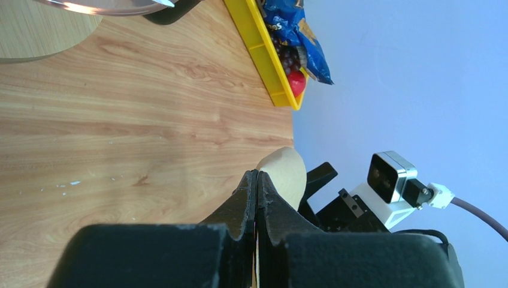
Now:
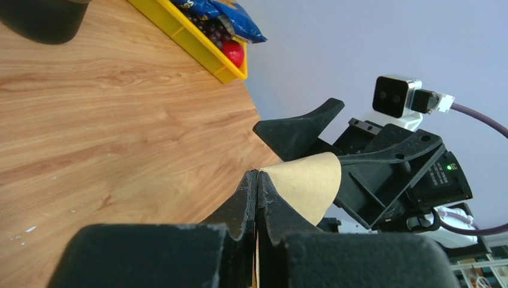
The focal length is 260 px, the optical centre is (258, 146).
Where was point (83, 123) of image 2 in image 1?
[151, 101]
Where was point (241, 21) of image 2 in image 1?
[317, 58]
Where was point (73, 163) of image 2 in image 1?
[130, 135]
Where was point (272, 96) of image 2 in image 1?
[312, 133]
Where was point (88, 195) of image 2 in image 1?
[130, 169]
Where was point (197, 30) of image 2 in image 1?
[275, 51]
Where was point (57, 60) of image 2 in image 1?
[152, 38]
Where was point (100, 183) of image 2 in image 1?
[143, 162]
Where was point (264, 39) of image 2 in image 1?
[331, 82]
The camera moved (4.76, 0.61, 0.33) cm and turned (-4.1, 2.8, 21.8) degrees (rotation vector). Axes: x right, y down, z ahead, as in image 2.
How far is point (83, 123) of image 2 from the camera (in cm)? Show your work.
Match in image 1: (151, 101)
Lens distortion: small
Without the rotation = (151, 101) rotated by (4.1, -2.8, -21.8) degrees = (122, 128)
Shift in x = 122 - 83 = 39 px
Pixels from centre = 122 - 258 = -136 px
Depth = (focal length · move right - pixels from centre · move ahead) / shift = (260 · 4.76 - (-136) · 0.33) / 39 = (1237.6 - (-44.88)) / 39 = 1282.48 / 39 = 32.9 cm
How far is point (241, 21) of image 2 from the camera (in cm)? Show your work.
Match in image 1: (317, 58)
Lens distortion: small
Without the rotation = (317, 58) rotated by (4.1, -2.8, -21.8) degrees = (264, 24)
Shift in x = 264 - 241 = 23 px
Pixels from centre = 264 - 258 = 6 px
Depth = (focal length · move right - pixels from centre · move ahead) / shift = (260 · 4.76 - 6 · 0.33) / 23 = (1237.6 - 1.98) / 23 = 1235.62 / 23 = 53.7 cm
